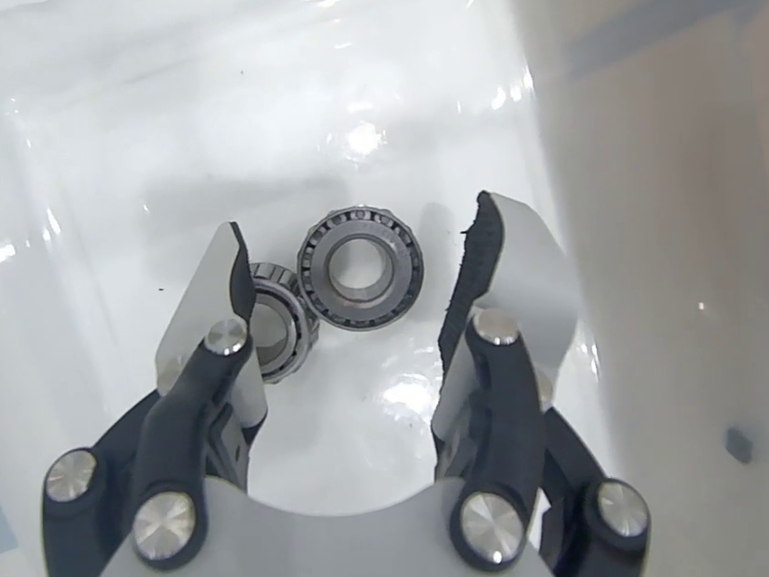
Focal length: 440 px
[INFO] the larger bearing seen at [361, 270] measured width (metres): 0.038
[INFO] camera-to-smaller bearing seen at [273, 321] distance (metres): 0.130
[INFO] range to the larger bearing seen at [361, 270] (metres): 0.138
